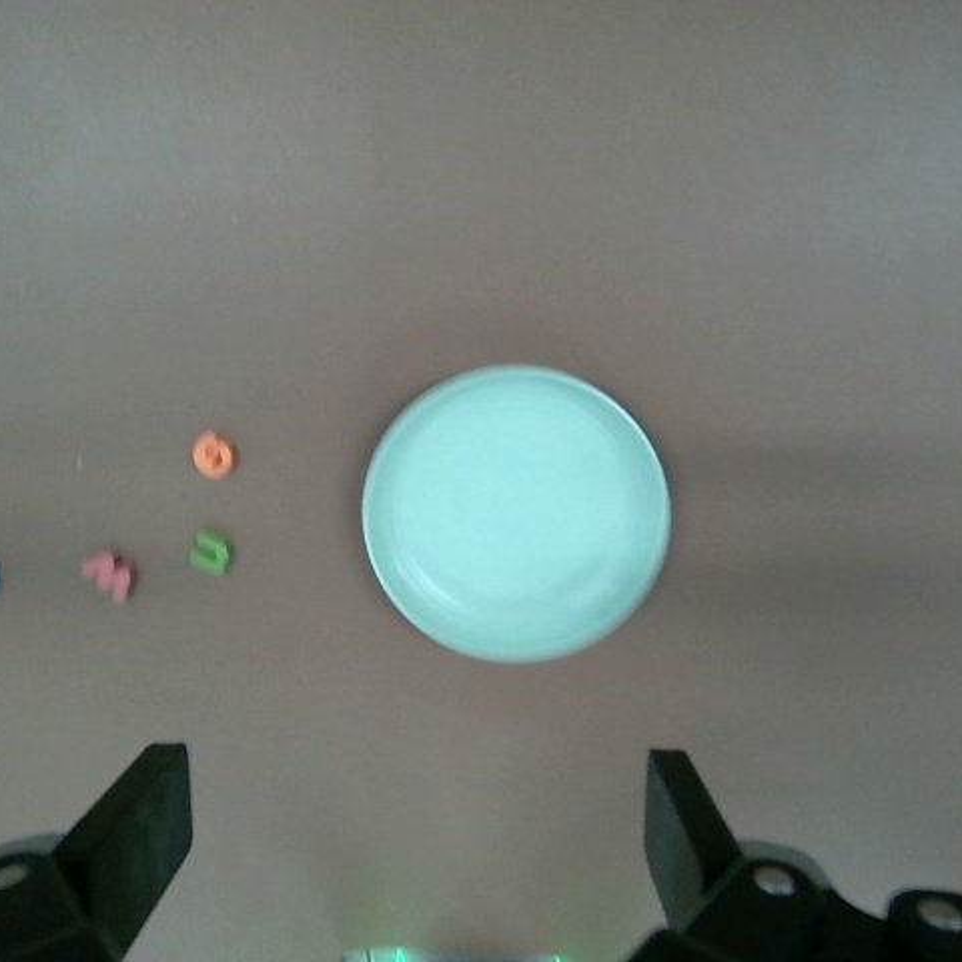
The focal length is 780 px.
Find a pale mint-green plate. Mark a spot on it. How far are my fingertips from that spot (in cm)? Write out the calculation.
Where the fingertips would meet: at (424, 766), depth ≈ 16.4 cm
Pale mint-green plate: at (518, 506), depth ≈ 52.3 cm
Ahead = object depth - fingertip depth = 52.3 - 16.4 = 35.9 cm
Right of the fingertips ≈ 3.9 cm
Down from the fingertips ≈ -4.5 cm
Total distance = √(ahead² + right² + down²) = √(35.9² + 3.9² + (-4.5)²) = 36.4 cm
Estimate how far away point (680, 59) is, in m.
0.454
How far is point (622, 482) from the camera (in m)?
0.513
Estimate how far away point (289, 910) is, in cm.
62.2
